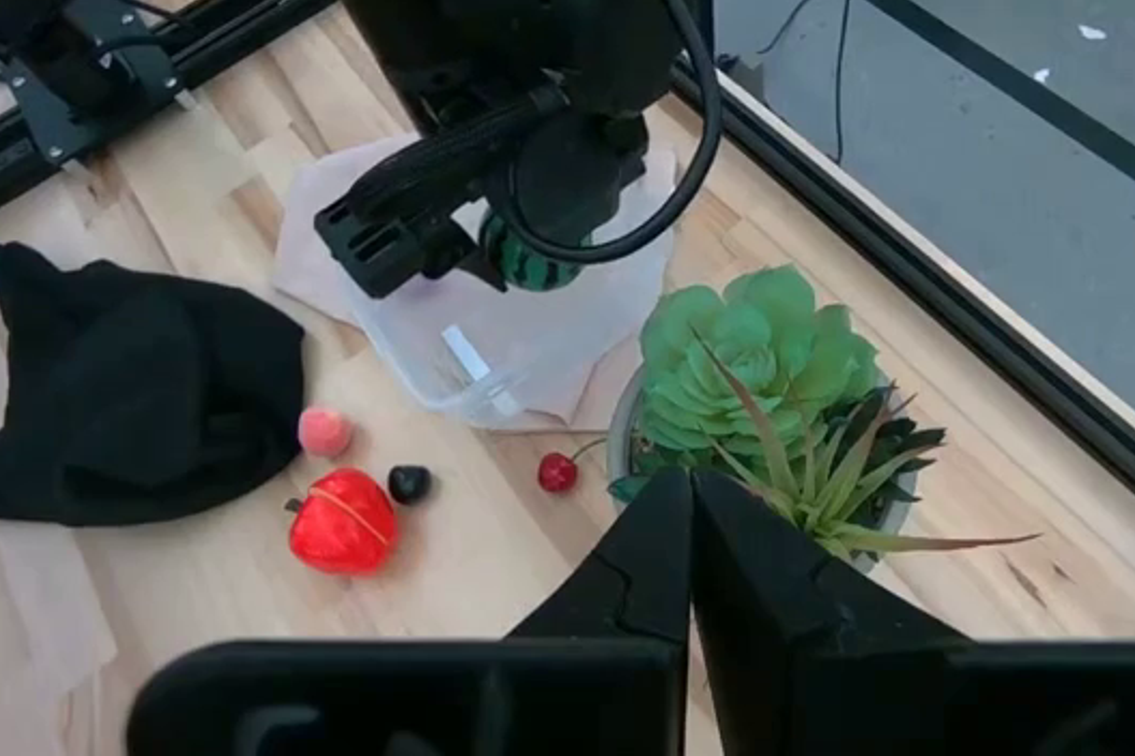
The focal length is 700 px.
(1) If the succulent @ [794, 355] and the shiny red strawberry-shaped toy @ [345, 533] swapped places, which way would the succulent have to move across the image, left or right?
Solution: left
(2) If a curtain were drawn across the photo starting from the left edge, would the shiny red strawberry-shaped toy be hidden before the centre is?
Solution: yes
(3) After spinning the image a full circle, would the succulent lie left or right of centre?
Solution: right
